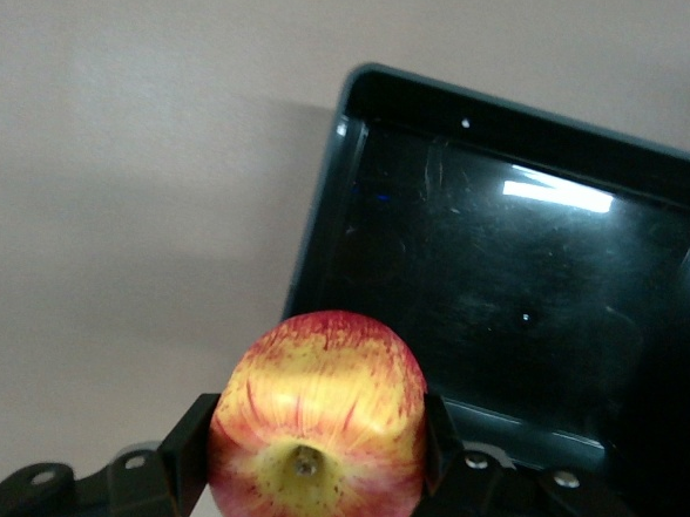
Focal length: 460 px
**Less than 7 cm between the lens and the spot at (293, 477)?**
no

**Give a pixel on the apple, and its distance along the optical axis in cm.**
(317, 421), 11.9 cm

